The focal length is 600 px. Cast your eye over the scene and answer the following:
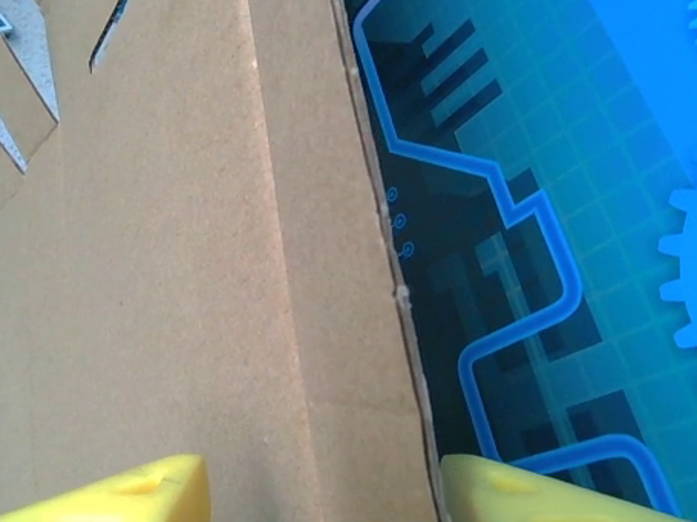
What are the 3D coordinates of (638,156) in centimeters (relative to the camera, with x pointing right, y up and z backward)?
(23.6, 8.5, -50.1)

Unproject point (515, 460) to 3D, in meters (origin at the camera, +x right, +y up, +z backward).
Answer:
(0.150, -0.179, -0.547)

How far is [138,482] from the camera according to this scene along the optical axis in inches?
3.10

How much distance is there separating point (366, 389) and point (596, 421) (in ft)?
1.55

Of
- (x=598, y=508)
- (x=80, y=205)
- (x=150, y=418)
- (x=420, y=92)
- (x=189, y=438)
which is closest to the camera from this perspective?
(x=598, y=508)

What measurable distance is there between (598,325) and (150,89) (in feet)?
1.45

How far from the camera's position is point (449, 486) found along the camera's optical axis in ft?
0.27

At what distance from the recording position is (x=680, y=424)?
45.2cm

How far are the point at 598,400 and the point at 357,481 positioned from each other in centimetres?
47.3

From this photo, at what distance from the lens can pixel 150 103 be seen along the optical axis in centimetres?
16.6

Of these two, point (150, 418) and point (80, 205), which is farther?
point (80, 205)

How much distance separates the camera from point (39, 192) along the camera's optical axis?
0.26 metres

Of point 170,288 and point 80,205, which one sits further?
point 80,205

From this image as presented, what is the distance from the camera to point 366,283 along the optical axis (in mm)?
87

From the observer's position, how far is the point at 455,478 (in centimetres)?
8.3

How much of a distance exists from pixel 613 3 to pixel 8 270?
52.4cm

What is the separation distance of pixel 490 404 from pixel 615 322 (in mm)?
141

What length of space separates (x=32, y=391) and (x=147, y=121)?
13.7cm

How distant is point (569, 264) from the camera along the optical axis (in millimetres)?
534

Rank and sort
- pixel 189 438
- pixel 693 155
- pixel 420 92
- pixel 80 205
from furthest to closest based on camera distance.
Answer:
pixel 420 92 → pixel 693 155 → pixel 80 205 → pixel 189 438

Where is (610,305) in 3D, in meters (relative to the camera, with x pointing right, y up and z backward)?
(0.214, -0.037, -0.502)

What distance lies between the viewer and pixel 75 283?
8.40 inches
